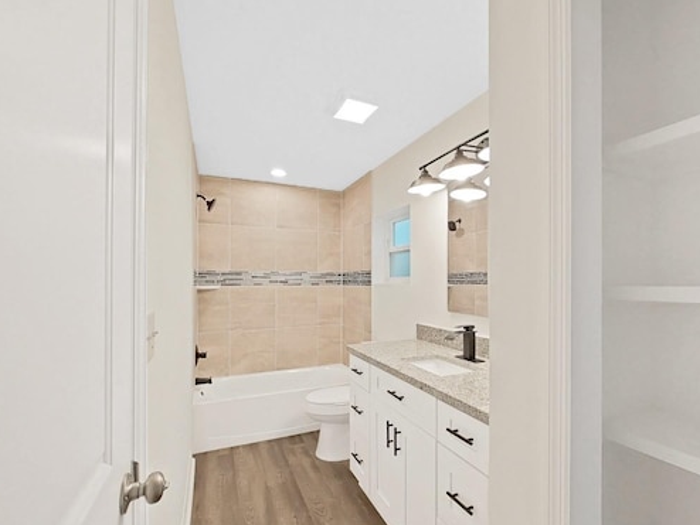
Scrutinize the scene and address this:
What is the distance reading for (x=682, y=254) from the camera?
833mm

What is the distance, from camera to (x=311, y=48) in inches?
69.0

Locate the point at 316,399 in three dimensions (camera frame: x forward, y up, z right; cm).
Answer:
(291, -111, -26)

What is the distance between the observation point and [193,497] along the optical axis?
231cm

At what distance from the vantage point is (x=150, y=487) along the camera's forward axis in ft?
2.21

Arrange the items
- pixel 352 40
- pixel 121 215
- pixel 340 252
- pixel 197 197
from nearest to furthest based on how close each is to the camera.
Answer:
1. pixel 121 215
2. pixel 352 40
3. pixel 197 197
4. pixel 340 252

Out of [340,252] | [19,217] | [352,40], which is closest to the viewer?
[19,217]

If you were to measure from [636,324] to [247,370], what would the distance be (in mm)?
3610

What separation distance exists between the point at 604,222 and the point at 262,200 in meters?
3.61

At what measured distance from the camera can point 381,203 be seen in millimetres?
3388

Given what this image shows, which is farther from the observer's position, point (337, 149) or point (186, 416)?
point (337, 149)

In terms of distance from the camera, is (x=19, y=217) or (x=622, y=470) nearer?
(x=19, y=217)

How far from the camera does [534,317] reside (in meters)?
0.79

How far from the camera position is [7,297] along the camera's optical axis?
1.15 ft

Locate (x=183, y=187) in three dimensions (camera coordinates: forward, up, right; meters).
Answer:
(1.94, 0.38, -0.85)

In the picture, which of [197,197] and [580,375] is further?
[197,197]

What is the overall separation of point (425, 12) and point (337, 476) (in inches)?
108

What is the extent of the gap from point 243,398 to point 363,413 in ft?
4.45

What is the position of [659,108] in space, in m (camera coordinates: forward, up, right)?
(0.89, 0.38, 0.77)

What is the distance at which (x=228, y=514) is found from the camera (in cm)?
211

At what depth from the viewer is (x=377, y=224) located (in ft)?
11.5

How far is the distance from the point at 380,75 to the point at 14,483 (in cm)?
205

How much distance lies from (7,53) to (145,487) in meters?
0.68
